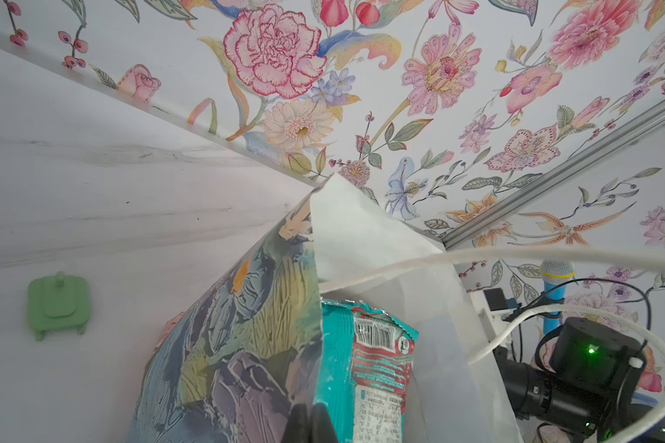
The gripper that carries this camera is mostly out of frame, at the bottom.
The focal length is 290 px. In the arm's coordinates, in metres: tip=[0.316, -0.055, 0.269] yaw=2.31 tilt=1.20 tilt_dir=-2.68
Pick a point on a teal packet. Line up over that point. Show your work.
Teal packet: at (367, 341)
Going straight down, the gripper lands at: (278, 433)
Error right in the image ≈ 0.079 m
Error up in the image ≈ 0.059 m
Image right, in the arm's axes = (cos(yaw), sin(yaw)) = (cos(2.31), sin(2.31)) = (-0.674, 0.739)
Image up, in the arm's axes = (-sin(yaw), cos(yaw)) = (-0.739, -0.674)
Move = error right · image right + error up · image up = 0.079 · (-0.674, 0.739) + 0.059 · (-0.739, -0.674) = (-0.097, 0.019) m
Target = tip + move = (0.316, -0.055) + (-0.097, 0.019) = (0.219, -0.036) m
Distance to move = √((-0.097)² + 0.019²) = 0.099 m
Lined up before moving (within 0.02 m)? 0.099 ≥ 0.02, so no
